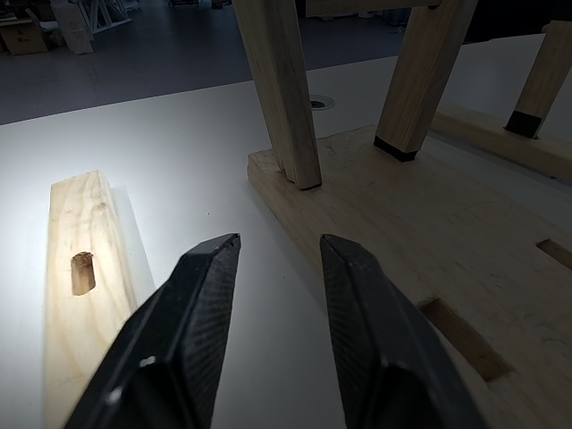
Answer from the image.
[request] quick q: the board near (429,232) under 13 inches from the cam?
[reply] yes
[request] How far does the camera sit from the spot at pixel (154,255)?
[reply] 7.0 inches
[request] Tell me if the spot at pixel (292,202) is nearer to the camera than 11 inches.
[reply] yes
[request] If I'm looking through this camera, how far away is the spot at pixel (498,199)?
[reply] 7.2 inches
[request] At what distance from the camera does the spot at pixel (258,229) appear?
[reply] 7.7 inches
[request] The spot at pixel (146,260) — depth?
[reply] 6.9 inches
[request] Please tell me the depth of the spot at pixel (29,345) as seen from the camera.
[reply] 5.3 inches
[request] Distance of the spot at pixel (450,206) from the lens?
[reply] 6.9 inches
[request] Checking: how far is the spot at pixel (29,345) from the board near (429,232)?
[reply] 8.8 inches
